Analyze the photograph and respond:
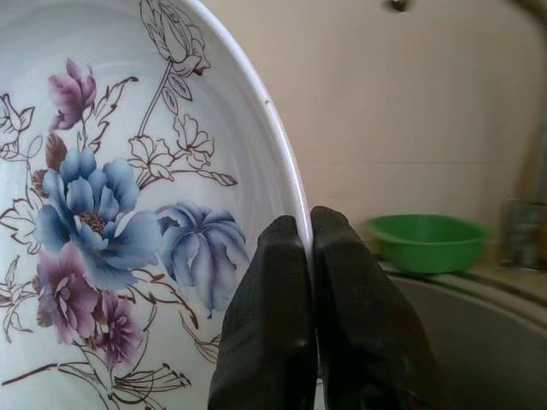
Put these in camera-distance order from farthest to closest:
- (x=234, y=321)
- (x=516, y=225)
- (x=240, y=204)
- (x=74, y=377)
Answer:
(x=516, y=225), (x=74, y=377), (x=240, y=204), (x=234, y=321)

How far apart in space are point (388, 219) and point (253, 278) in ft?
1.517

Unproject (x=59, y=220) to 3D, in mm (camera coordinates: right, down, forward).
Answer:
(-89, 8, 144)

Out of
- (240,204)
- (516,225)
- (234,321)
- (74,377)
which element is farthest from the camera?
(516,225)

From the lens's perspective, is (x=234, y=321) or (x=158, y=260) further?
(x=158, y=260)

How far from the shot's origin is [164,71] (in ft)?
0.395

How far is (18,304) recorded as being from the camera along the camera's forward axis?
154 millimetres

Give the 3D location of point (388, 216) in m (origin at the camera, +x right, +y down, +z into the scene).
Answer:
(0.166, 0.023, 0.504)

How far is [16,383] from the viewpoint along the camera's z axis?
14.6 centimetres

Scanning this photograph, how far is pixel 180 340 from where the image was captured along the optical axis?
130 millimetres

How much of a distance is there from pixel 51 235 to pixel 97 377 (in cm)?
6.1

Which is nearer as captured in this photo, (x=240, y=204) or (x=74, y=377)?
(x=240, y=204)

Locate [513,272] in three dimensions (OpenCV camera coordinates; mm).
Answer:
(286, 87, 415)

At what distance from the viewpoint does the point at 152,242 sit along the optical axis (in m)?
0.129

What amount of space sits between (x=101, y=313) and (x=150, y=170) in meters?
0.061

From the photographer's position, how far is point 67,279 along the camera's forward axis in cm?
14.5

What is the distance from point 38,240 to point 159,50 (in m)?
0.098

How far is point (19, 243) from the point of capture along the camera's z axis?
15.2cm

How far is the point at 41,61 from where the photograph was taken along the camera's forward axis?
13.6cm

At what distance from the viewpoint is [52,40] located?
13.1 cm

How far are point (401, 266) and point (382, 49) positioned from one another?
28.9cm

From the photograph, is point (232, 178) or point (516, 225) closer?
point (232, 178)
